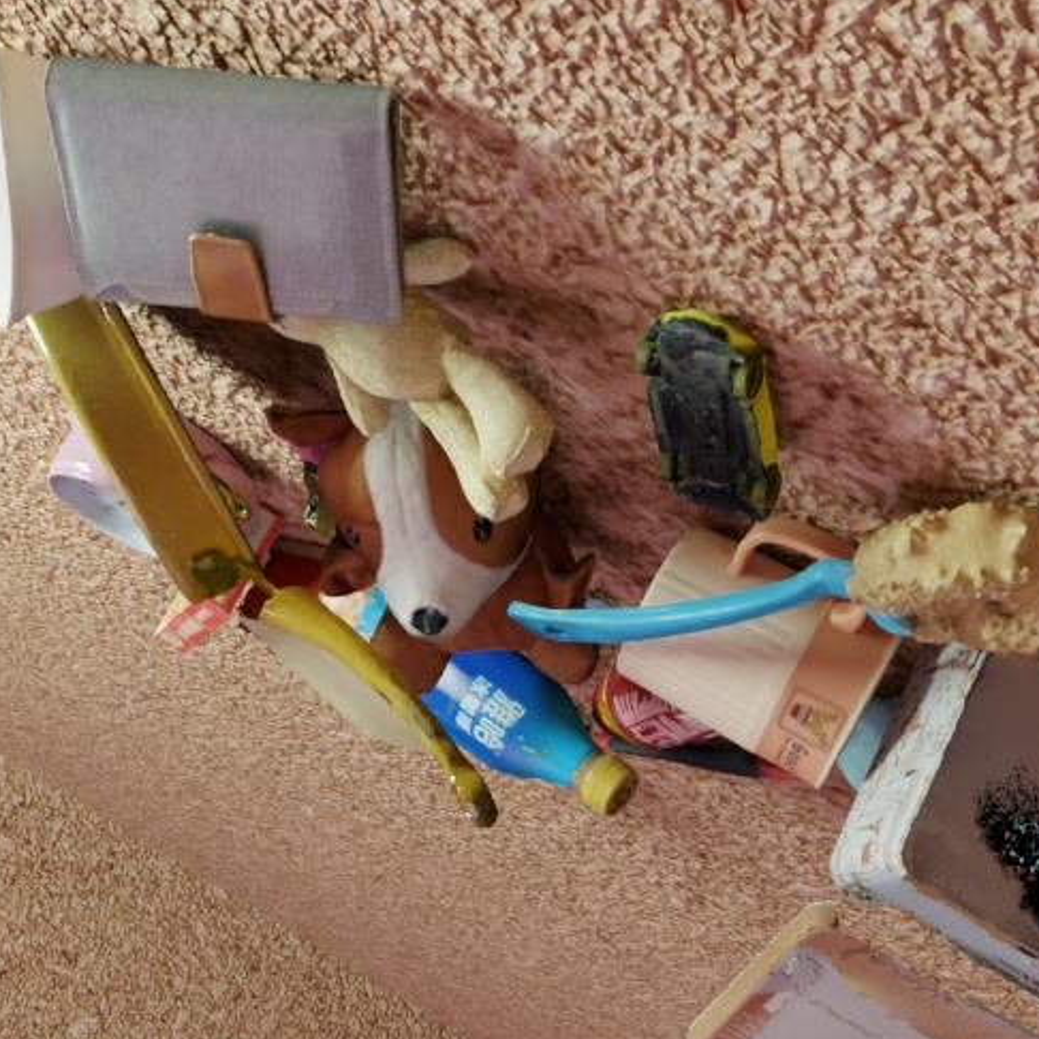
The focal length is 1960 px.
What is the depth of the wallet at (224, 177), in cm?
73.3
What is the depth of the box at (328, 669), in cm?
126.1
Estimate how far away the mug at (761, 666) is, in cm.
87.3
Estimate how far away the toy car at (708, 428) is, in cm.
75.7
